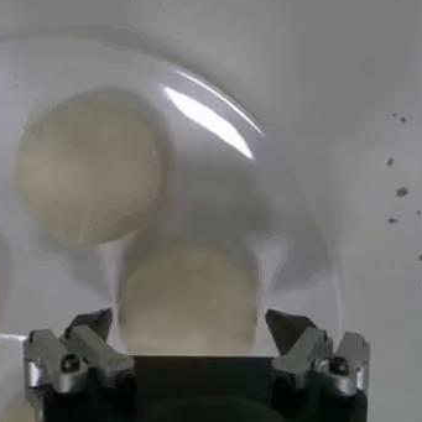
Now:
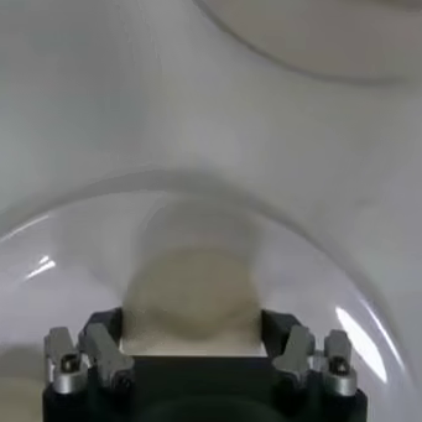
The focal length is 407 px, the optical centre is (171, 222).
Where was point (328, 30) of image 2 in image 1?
out of view
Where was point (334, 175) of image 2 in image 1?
[274, 41]
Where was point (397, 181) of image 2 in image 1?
[341, 51]
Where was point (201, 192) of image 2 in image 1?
[127, 53]
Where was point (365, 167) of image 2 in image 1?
[308, 35]
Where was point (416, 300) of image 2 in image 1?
[347, 175]
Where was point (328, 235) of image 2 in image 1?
[262, 105]
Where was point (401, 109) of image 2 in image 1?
out of view
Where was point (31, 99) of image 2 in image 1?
out of view
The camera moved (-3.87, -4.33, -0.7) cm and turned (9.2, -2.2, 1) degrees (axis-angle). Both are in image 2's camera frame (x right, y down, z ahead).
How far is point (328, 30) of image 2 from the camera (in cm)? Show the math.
In image 1: out of view, so can't triangulate
Depth ≈ 31.0 cm
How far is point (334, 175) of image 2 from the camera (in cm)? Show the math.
In image 1: (274, 41)
Lens distortion: small
With the camera's turn undone = (274, 41) rotated by (-9.2, 2.2, -1) degrees = (282, 112)
Shift in y = 112 - 175 = -63 px
Pixels from centre = 112 - 222 = -110 px
Depth = (focal length · move down - pixels from centre · move ahead) / shift = (407 · (-4.33) - (-110) · (-0.7)) / (-63) = (-1762.31 - 77) / (-63) = -1839.31 / (-63) = 29.2 cm
